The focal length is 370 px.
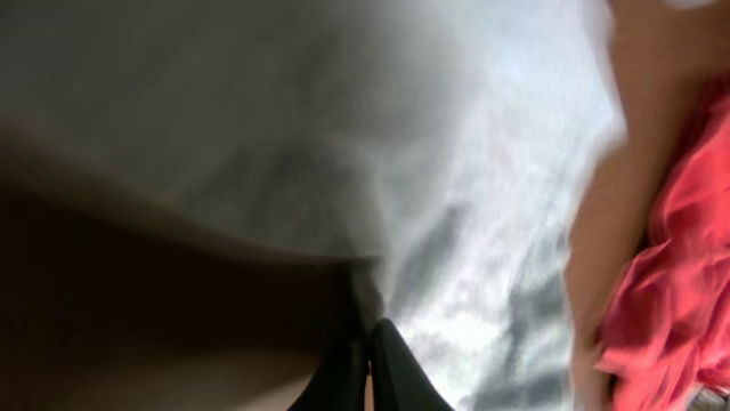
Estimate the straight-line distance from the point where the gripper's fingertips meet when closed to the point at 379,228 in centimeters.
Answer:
2.8

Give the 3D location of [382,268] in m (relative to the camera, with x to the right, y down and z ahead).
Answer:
(0.004, 0.017, 0.098)

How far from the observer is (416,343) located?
0.114 meters

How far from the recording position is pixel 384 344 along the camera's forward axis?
0.076 meters

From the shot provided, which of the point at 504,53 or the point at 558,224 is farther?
the point at 558,224

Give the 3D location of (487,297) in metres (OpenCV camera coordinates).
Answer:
(0.044, 0.033, 0.135)

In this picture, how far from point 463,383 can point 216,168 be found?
0.118 metres

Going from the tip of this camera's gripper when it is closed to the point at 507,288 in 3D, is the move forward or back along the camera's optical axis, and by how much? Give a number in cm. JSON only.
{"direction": "forward", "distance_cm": 4.7}

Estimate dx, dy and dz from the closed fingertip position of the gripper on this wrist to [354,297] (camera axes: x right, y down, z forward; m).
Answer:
(-0.003, -0.011, -0.002)

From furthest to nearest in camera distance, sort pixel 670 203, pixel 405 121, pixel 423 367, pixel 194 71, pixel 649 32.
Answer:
pixel 670 203 > pixel 649 32 > pixel 423 367 > pixel 405 121 > pixel 194 71

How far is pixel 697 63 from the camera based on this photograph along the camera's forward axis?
0.615 ft

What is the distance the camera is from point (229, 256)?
75 millimetres

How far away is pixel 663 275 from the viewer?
0.208m

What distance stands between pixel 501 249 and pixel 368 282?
0.061 m

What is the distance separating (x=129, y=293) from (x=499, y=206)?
0.356 feet

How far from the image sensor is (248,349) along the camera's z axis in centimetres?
8.1

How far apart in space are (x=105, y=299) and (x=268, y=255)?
0.029m

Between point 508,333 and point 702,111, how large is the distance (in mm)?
175

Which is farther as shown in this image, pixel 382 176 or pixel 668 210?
pixel 668 210

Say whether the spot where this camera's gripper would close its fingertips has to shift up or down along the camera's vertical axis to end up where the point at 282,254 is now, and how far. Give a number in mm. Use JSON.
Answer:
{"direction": "up", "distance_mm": 23}

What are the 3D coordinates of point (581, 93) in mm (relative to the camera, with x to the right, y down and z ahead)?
(78, -41, 134)

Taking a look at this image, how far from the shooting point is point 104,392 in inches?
2.57

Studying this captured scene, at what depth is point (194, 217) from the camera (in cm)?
7.0

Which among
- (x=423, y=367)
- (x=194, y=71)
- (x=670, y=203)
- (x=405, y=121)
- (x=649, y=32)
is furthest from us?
(x=670, y=203)

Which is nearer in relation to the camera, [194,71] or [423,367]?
[194,71]

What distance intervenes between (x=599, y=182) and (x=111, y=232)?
18.0cm

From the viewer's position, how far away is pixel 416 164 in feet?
0.331
